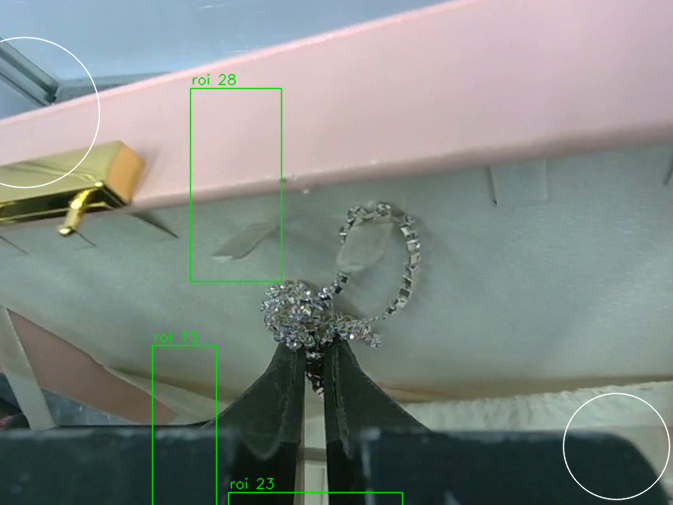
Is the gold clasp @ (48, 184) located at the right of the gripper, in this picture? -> no
